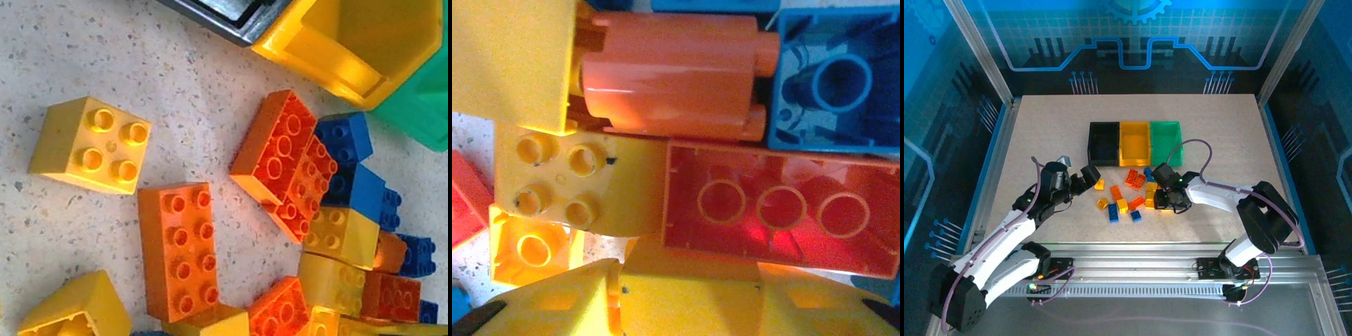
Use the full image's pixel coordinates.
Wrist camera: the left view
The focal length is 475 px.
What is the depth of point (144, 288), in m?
0.24
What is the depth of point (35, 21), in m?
0.21
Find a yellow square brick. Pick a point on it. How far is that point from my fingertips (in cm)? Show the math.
Where the fingertips would meet: pixel (229, 290), depth ≈ 9.3 cm
Yellow square brick: pixel (90, 144), depth ≈ 18.3 cm
Forward = object depth - fingertip depth = 18.3 - 9.3 = 9.0 cm
Right of the fingertips ≈ -5.3 cm
Down from the fingertips ≈ -2.3 cm
Distance = sqrt(forward^2 + right^2 + down^2) = sqrt(9.0^2 + (-5.3)^2 + (-2.3)^2) = 10.7 cm
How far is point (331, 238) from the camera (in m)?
0.30
